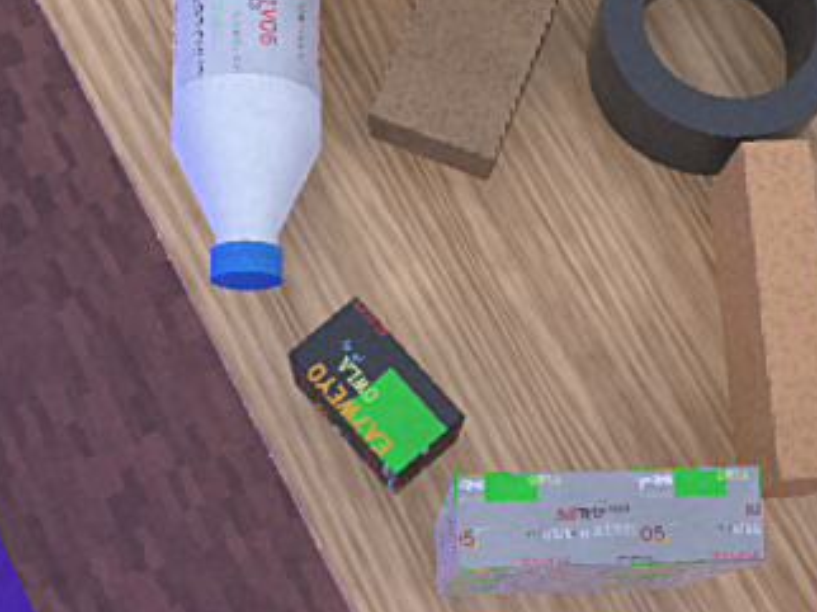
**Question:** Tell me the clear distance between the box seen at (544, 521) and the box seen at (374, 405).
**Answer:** Roughly 0.8 in

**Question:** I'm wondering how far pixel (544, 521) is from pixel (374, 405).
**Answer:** Roughly 4.7 in

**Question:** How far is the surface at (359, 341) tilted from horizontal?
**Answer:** Roughly 0 degrees

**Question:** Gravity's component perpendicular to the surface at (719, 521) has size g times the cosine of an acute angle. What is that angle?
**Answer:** Roughly 0 degrees

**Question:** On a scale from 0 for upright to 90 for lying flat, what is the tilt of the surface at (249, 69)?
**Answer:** Roughly 83 degrees

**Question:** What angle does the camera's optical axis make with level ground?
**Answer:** Roughly 75 degrees

